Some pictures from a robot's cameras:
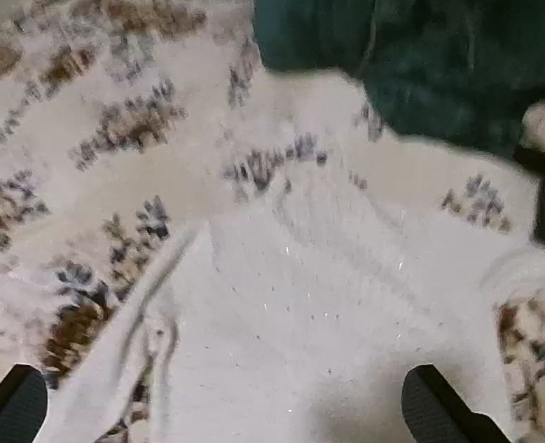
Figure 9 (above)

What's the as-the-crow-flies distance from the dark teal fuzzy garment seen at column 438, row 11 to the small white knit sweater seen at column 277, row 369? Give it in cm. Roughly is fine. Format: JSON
{"answer_cm": 77}

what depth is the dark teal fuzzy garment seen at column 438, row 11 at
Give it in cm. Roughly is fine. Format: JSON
{"answer_cm": 79}

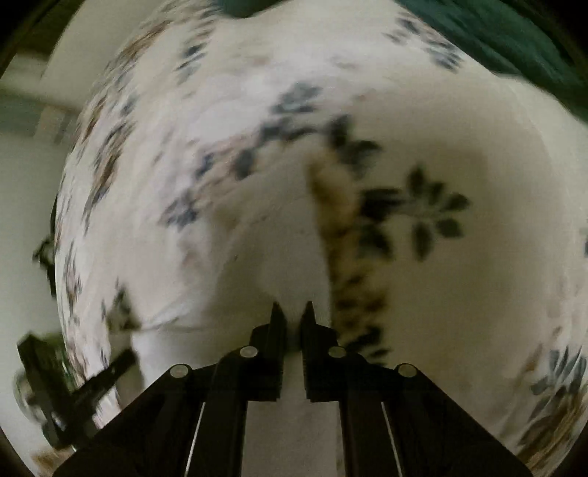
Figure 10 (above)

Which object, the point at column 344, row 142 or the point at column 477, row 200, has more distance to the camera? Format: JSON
{"answer": "point at column 344, row 142"}

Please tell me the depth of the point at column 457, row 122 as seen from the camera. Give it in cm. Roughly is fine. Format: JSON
{"answer_cm": 11}

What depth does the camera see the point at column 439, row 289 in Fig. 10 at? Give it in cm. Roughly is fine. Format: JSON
{"answer_cm": 11}

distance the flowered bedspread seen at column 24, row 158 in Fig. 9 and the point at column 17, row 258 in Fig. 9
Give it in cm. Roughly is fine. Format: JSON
{"answer_cm": 25}

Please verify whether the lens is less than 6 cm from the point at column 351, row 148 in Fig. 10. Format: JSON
{"answer": false}

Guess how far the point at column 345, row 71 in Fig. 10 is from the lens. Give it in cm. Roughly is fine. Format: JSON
{"answer_cm": 14}

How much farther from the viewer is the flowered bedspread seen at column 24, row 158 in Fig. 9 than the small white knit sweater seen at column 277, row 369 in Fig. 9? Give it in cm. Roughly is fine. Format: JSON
{"answer_cm": 24}

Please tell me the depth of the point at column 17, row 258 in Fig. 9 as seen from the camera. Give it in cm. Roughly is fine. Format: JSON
{"answer_cm": 65}

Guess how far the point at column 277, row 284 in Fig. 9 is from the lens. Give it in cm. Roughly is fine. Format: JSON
{"answer_cm": 61}

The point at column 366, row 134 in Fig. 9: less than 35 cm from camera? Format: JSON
{"answer": false}

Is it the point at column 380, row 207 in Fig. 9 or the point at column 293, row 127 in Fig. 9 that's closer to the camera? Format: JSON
{"answer": "point at column 380, row 207 in Fig. 9"}

